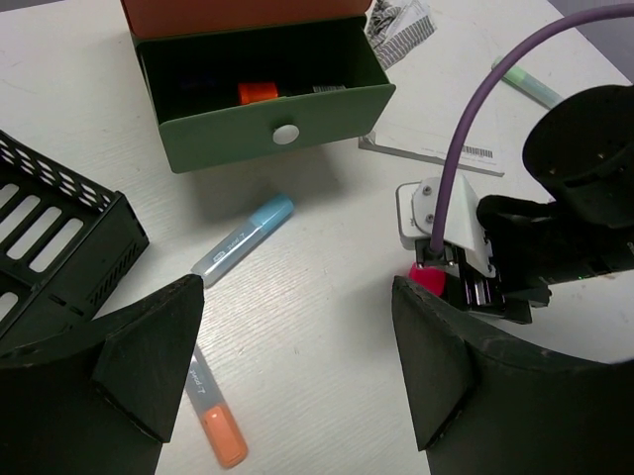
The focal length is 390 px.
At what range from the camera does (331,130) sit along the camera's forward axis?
333 mm

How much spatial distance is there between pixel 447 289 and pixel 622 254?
0.165m

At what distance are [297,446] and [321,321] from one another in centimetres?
10.8

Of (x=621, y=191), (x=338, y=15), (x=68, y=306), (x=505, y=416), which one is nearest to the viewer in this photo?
(x=505, y=416)

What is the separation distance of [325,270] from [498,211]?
169 mm

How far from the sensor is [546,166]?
204 millimetres

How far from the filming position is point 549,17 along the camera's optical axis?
614 mm

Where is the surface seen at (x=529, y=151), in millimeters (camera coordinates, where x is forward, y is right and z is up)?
(215, 122, 50)

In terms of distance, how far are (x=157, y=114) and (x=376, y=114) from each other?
179 mm

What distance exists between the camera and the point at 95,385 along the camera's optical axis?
0.076 meters

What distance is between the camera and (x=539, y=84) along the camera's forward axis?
0.524 m

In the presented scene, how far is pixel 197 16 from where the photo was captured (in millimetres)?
266

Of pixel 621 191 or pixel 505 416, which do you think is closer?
pixel 505 416

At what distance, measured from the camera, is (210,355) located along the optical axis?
339mm

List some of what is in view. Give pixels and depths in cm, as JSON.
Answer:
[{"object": "blue-capped marker", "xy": [243, 240], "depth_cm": 36.9}, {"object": "orange cap", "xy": [213, 416], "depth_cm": 30.6}]

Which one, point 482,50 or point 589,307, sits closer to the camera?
point 589,307

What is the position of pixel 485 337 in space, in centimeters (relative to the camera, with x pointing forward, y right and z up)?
(8.5, 3.9, -2.1)

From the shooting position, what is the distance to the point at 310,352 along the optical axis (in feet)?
1.160
